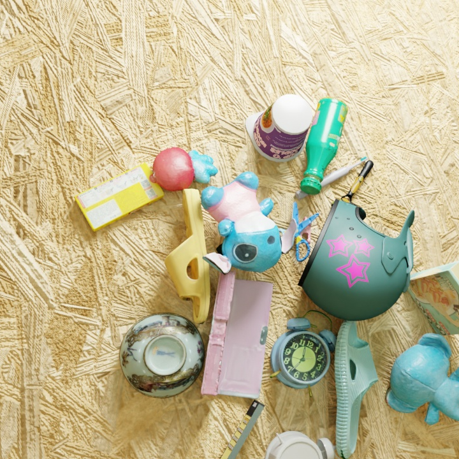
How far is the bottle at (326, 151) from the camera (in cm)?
123.5
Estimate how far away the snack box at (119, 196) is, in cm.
113.3
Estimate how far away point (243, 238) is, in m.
1.161
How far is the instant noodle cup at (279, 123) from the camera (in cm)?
119.7
